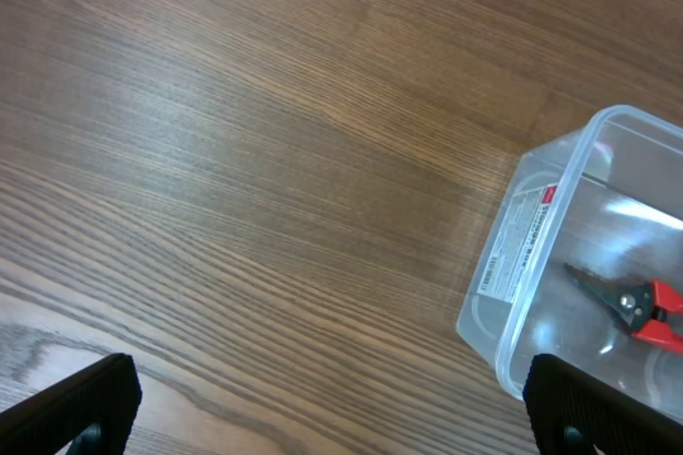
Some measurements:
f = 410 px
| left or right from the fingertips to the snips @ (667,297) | Right. |
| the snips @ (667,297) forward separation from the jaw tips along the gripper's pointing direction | 20 cm. |
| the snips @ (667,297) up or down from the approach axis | Down. |
